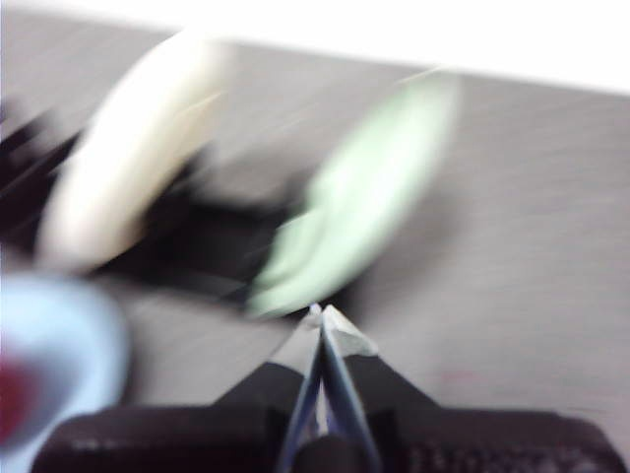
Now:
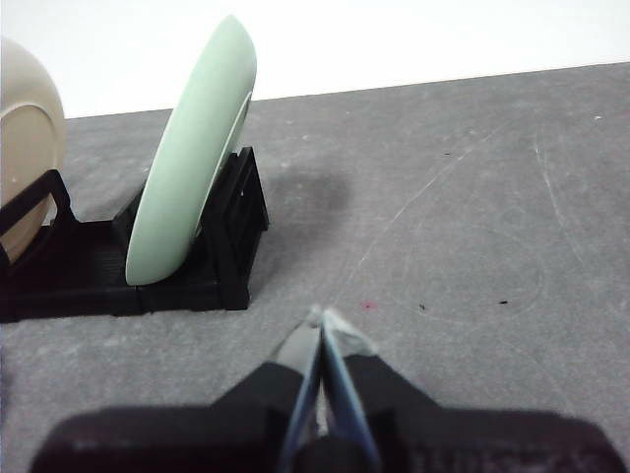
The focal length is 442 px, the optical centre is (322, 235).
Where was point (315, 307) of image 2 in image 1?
[414, 361]
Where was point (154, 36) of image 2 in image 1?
out of view
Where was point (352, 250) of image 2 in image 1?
[455, 302]
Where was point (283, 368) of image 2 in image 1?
on the gripper
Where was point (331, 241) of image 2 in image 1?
[434, 284]
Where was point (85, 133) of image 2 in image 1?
hidden
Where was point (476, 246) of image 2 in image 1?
[577, 335]
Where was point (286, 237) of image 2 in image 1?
[392, 266]
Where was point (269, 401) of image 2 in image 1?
on the gripper
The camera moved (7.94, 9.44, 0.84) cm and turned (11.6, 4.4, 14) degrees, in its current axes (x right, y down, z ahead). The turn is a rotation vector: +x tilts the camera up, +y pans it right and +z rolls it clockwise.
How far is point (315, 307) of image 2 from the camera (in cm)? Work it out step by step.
In image 1: (414, 361)
Lens distortion: small
Without the rotation = (414, 361) rotated by (-11.6, -4.4, -14) degrees = (426, 437)
Parallax in y = 437 - 307 = 130 px
Pixels from centre = 437 - 235 = 202 px
Depth = (focal length · move down - pixels from centre · move ahead) / parallax = (442 · 9.44 - 202 · 0.84) / 130 = (4172.48 - 169.68) / 130 = 4002.8 / 130 = 30.8 cm
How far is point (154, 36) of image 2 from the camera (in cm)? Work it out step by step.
In image 1: out of view, so can't triangulate
Depth by eye ≈ 70.5 cm
